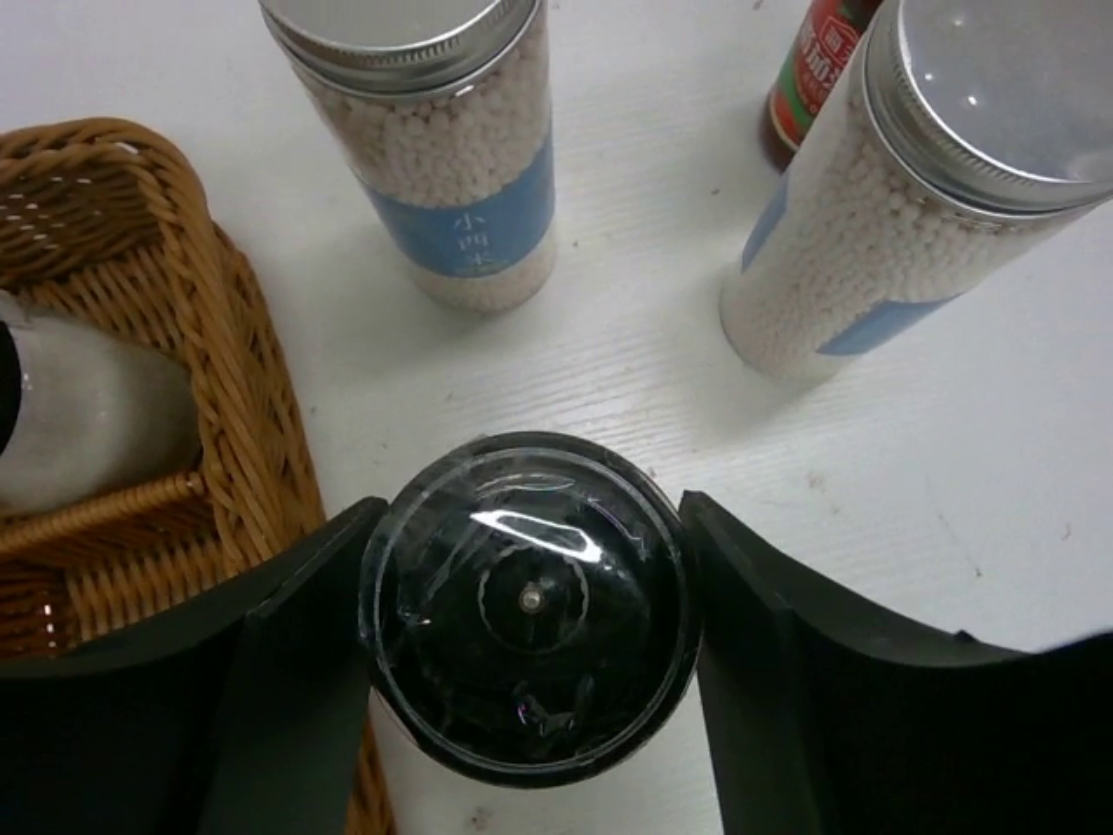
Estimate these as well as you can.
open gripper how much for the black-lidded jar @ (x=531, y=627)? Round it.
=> 6 cm.
